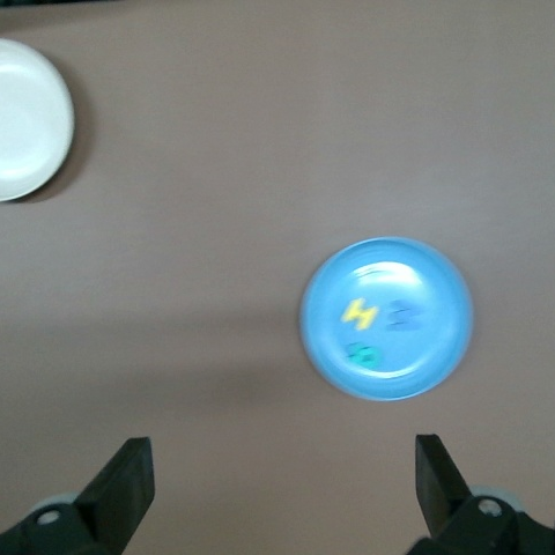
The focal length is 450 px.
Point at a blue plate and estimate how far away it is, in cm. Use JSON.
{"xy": [385, 324], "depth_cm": 55.4}
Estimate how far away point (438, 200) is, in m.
0.552
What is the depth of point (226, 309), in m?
0.570
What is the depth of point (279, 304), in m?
0.566
